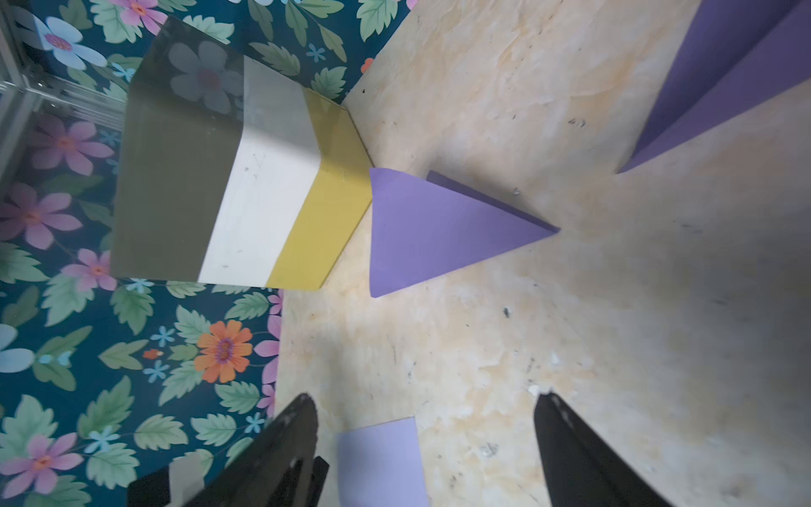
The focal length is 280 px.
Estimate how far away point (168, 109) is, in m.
0.216
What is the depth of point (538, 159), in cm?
19.9
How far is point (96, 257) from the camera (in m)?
0.468
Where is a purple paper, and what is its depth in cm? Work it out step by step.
Position in the image: (437, 229)
Endpoints: (371, 232), (553, 234)
Size in pixels = √((553 - 371)² + (234 - 232)²) = 182 px
True size ≈ 13.1 cm
Distance from the camera = focal length · true size / size in pixels = 280 · 13.1 / 182 = 20.2 cm
